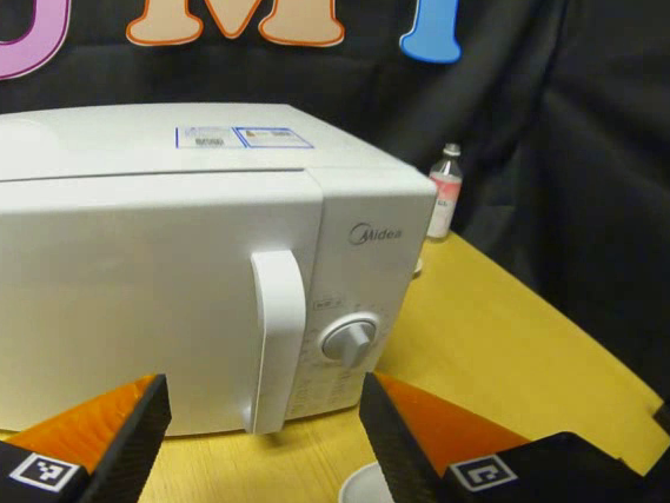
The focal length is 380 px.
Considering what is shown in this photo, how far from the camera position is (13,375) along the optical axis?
0.515 feet

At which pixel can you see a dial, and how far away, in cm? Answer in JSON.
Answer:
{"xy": [350, 339], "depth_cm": 23.2}

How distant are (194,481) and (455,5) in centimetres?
88.1

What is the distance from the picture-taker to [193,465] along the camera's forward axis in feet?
0.77

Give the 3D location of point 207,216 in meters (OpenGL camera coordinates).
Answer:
(-0.055, 0.017, -0.155)

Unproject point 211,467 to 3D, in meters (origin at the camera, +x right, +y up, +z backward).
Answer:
(-0.086, -0.196, -0.239)

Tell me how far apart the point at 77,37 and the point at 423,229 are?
58.0 cm

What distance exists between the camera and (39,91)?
403 millimetres

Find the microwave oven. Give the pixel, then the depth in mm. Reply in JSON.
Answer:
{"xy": [101, 263], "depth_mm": 145}

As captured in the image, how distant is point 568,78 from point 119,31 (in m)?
0.92

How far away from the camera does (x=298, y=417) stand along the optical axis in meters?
0.30

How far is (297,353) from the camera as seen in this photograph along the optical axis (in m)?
0.19

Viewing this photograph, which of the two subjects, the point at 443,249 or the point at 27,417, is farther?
the point at 443,249

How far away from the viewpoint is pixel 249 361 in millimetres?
219

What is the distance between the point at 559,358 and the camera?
1.355 feet

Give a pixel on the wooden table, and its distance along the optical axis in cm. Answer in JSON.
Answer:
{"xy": [525, 357], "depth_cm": 41.5}

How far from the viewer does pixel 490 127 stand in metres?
0.77

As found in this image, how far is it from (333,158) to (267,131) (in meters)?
0.07

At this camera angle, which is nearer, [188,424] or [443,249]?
[188,424]

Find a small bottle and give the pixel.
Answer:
[444,190]

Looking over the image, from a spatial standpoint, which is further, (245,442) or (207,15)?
(207,15)
